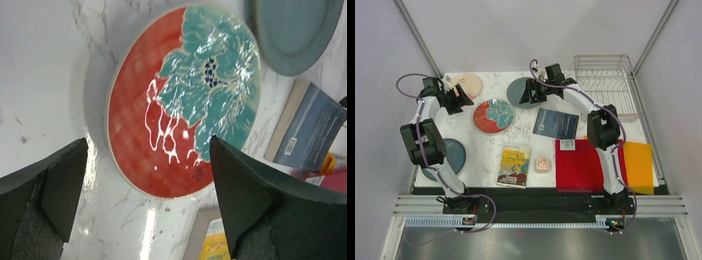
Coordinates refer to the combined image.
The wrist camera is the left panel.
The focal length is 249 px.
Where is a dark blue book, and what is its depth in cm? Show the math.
Pixel: (307, 129)
Edges: (293, 167), (324, 92)
Span in pixels = √((324 − 293)² + (167 − 92)²) = 81 px
Actual span ≈ 14.7 cm
Distance = focal length × actual span / span in pixels = 249 × 14.7 / 81 = 45.2 cm
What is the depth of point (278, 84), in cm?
39.2
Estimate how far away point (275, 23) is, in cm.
34.8
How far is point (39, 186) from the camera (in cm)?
8.5
